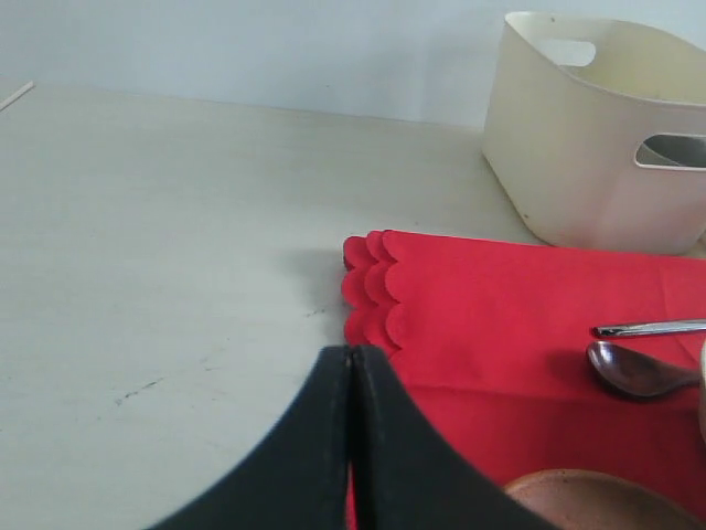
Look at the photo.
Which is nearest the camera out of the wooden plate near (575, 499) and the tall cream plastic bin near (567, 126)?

the wooden plate

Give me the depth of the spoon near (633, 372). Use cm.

Roughly 34.7 centimeters from the viewpoint.

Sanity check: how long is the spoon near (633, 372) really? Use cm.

I'd say 5.9 centimeters.

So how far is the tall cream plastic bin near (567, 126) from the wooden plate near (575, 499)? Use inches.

Just about 10.6 inches.

